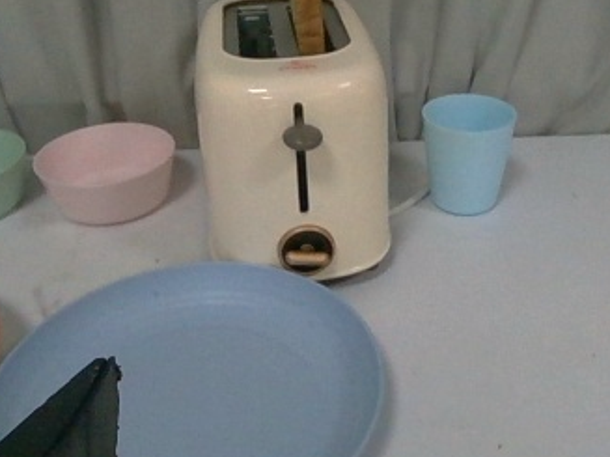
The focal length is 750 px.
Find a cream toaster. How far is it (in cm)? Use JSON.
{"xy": [291, 122], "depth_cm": 47.2}
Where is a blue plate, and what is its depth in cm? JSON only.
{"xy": [250, 368], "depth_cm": 47.3}
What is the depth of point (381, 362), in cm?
43.9
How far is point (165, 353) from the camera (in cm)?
48.5
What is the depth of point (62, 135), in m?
0.721
